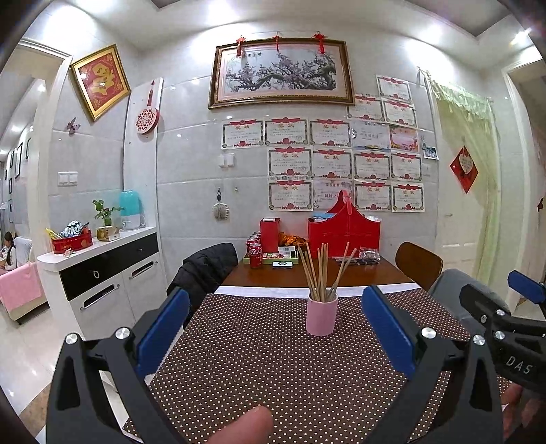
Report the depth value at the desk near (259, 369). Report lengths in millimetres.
385
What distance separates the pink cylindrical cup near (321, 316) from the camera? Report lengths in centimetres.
48.9
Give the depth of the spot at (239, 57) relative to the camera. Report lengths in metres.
1.170
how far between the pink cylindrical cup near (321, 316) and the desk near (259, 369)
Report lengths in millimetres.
205
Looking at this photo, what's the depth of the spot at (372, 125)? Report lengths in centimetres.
118.8
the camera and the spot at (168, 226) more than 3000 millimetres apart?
No.
